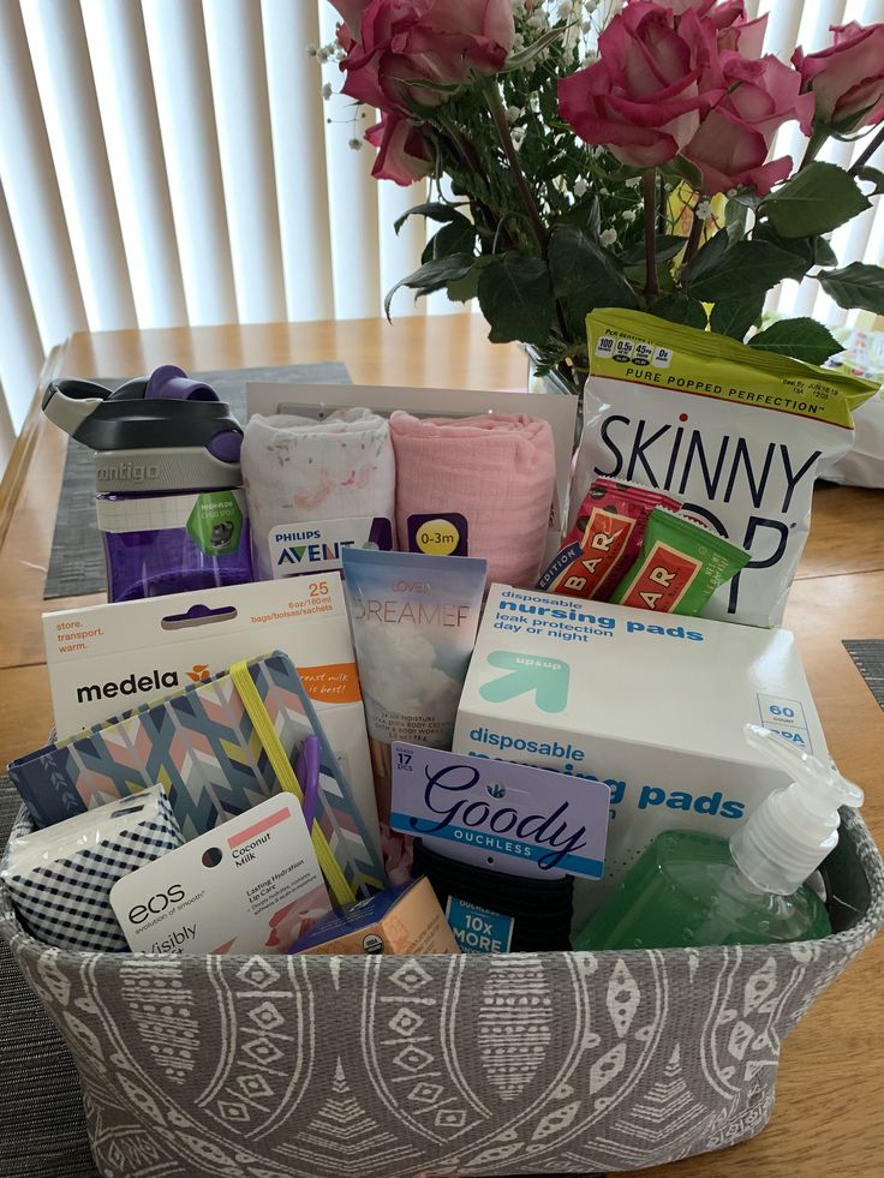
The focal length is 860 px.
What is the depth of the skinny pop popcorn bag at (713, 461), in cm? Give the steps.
Endpoints: (587, 316), (866, 400)
Actual size ≈ 17.4 cm
Size in pixels = √((866 - 587)² + (400 - 316)²) = 291 px
Depth = focal length × actual size / size in pixels = 860 × 17.4 / 291 = 51.4 cm
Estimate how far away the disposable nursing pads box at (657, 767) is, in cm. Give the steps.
Endpoints: (453, 751), (829, 751)
Actual size ≈ 19.0 cm
Size in pixels = 829 - 453 = 376 px
Depth = focal length × actual size / size in pixels = 860 × 19.0 / 376 = 43.5 cm
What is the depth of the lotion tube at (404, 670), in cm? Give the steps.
Endpoints: (385, 550), (385, 823)
Actual size ≈ 15.4 cm
Size in pixels = 823 - 550 = 273 px
Depth = focal length × actual size / size in pixels = 860 × 15.4 / 273 = 48.5 cm
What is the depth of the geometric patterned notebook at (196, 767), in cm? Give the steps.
Endpoints: (33, 823), (313, 705)
Actual size ≈ 14.9 cm
Size in pixels = √((313 - 33)² + (823 - 705)²) = 304 px
Depth = focal length × actual size / size in pixels = 860 × 14.9 / 304 = 42.2 cm
